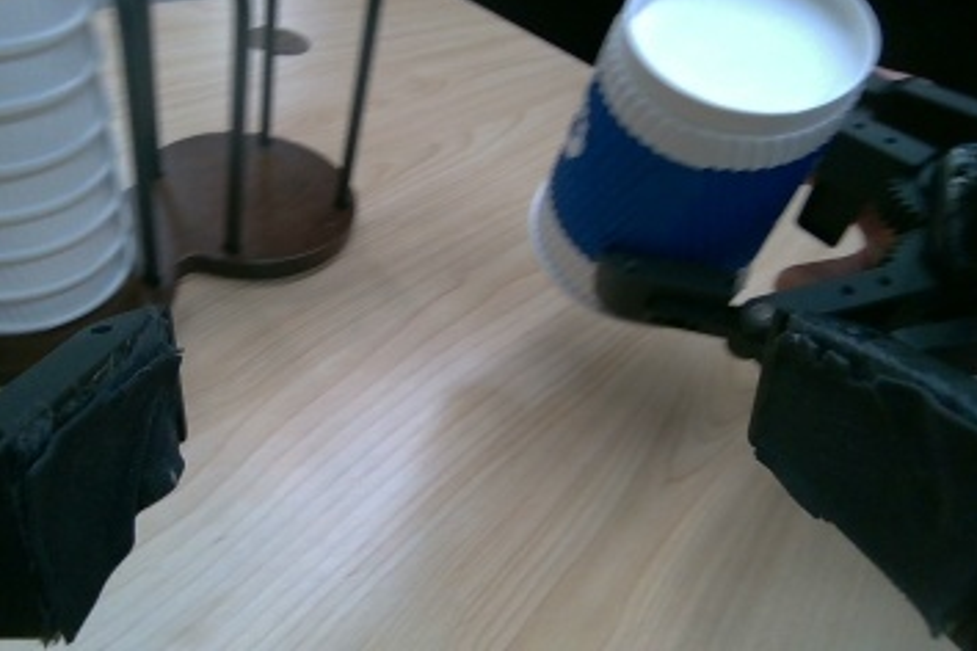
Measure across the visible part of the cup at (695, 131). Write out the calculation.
Actual size ≈ 6.5 cm
Opposite edges: (595, 78), (800, 187)
Apparent size = √((800 - 595)² + (187 - 78)²) = 232 px
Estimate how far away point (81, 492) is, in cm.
6.5
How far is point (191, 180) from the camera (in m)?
0.29
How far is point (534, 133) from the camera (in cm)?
43.0
